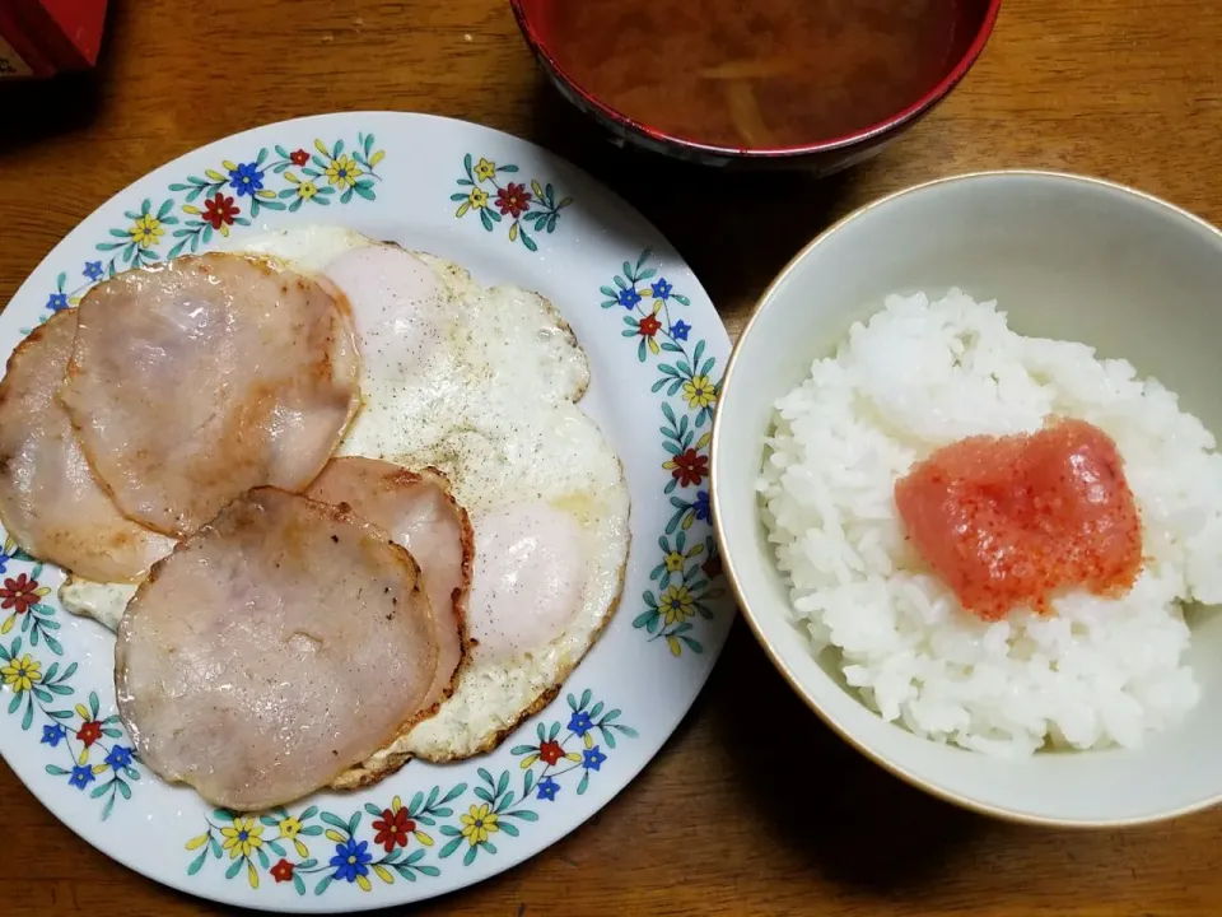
The breadth of the fried egg near x=493, y=462 is about 12.0 cm.
In this image, the depth of the fried egg near x=493, y=462 is roughly 35.4 cm.
